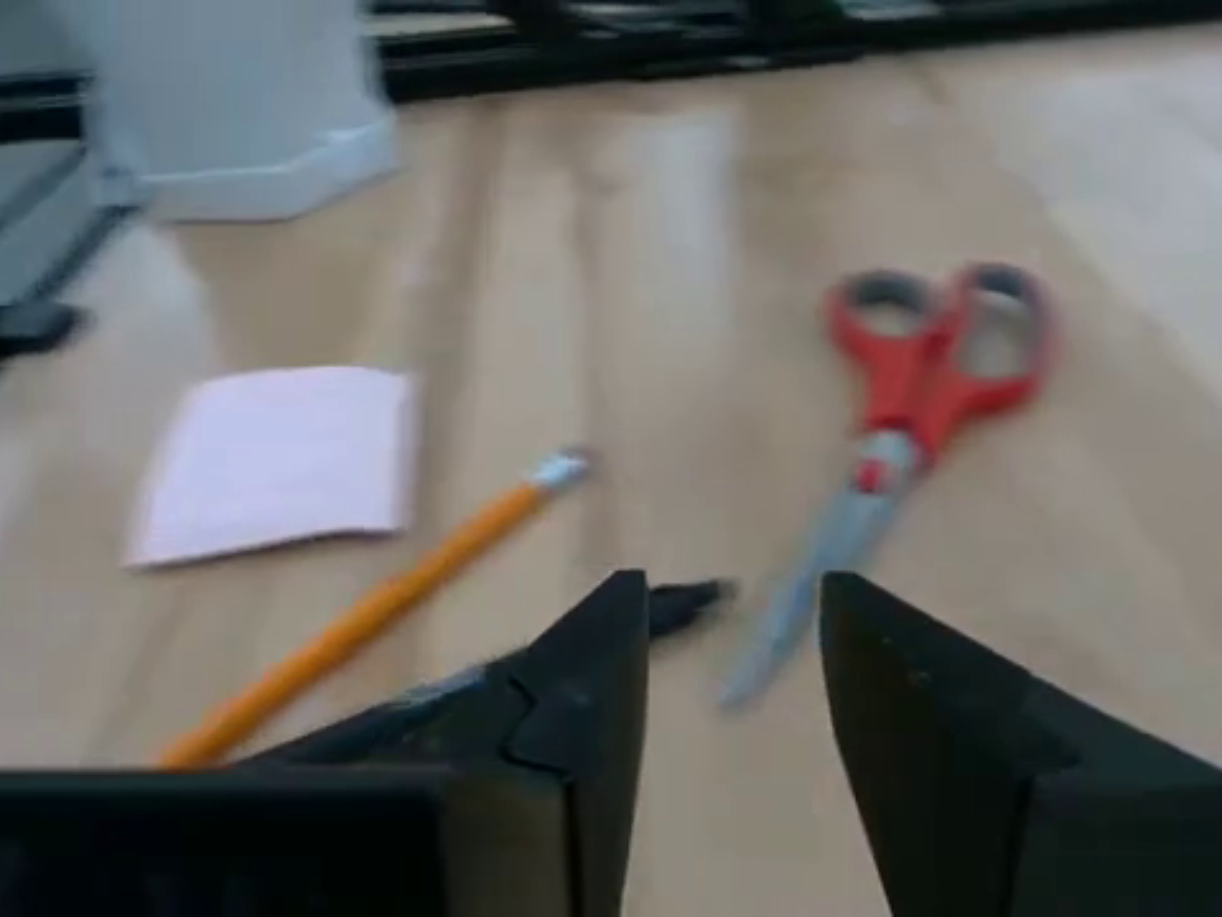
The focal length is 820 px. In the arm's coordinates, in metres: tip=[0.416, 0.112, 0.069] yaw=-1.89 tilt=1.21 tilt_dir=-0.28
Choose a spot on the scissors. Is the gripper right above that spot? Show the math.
Scissors: pixel (917, 419)
Going straight down, the gripper lands at: (748, 854)
Gap right in the picture ~ 0.060 m
Gap up in the picture ~ 0.120 m
Picture right, in the arm's axes = (cos(yaw), sin(yaw)) = (cos(-1.89), sin(-1.89)) = (-0.314, -0.949)
Picture up, in the arm's axes = (-sin(yaw), cos(yaw)) = (0.949, -0.314)
Move = gap right * picture right + gap up * picture up = 0.060 * (-0.314, -0.949) + 0.120 * (0.949, -0.314) = (0.095, -0.095) m
Target = tip + move = (0.416, 0.112) + (0.095, -0.095) = (0.511, 0.017) m
Length of the move = sqrt(0.095**2 + (-0.095)**2) = 0.134 m
Lined up (within 0.02 m)? 0.134 >= 0.02, so no
